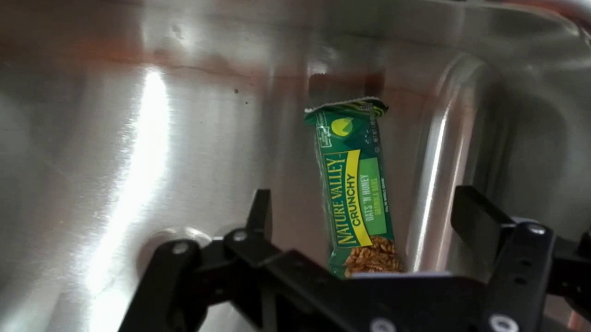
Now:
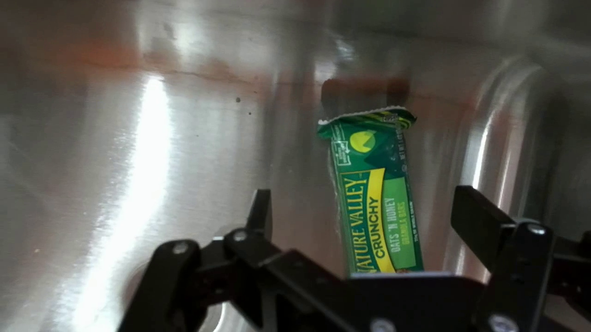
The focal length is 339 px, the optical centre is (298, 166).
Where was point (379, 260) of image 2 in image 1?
[356, 227]
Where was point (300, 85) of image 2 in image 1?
[289, 78]
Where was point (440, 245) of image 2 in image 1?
[407, 215]
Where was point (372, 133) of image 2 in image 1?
[350, 119]
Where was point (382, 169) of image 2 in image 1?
[358, 150]
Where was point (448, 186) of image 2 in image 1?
[413, 164]
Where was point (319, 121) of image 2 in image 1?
[305, 110]
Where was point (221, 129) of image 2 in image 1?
[222, 116]
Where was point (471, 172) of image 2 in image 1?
[433, 153]
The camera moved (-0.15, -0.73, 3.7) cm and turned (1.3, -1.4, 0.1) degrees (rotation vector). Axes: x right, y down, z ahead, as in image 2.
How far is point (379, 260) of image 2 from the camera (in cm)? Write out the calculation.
In image 1: (356, 227)
Lens distortion: small
Without the rotation = (356, 227) rotated by (-1.3, 1.4, -0.1) degrees = (365, 235)
Parallax in y = 235 − 260 = -25 px
Pixels from centre = 235 − 166 = 69 px
Depth = (focal length × move down − pixels from centre × move ahead) ÷ parallax = (339 × (-0.73) − 69 × 3.7) ÷ (-25) = (-247.47 − 255.3) ÷ (-25) = -502.77 ÷ (-25) = 20.1 cm
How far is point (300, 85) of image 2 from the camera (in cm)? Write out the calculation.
In image 1: (289, 78)
Lens distortion: small
Without the rotation = (289, 78) rotated by (-1.3, 1.4, -0.1) degrees = (297, 86)
Parallax in x = 297 − 300 = -3 px, too small to triangulate
Depth ≈ 20.9 cm
